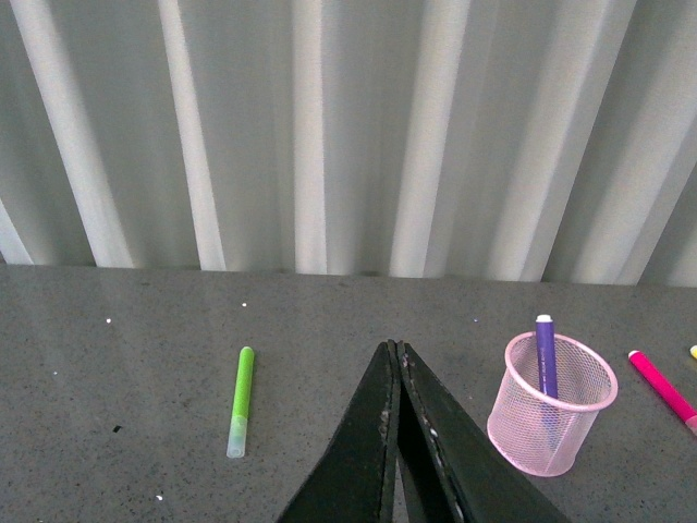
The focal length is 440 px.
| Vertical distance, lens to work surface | 34.5 centimeters |
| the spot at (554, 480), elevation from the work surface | 0.0 centimeters |
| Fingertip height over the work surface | 27.6 centimeters |
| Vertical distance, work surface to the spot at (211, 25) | 32.8 centimeters |
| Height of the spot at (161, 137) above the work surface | 19.0 centimeters |
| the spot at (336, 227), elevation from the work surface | 8.5 centimeters |
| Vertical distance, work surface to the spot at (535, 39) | 33.1 centimeters |
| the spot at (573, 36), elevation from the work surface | 33.6 centimeters |
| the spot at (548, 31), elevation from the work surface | 34.0 centimeters |
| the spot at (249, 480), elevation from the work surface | 0.0 centimeters |
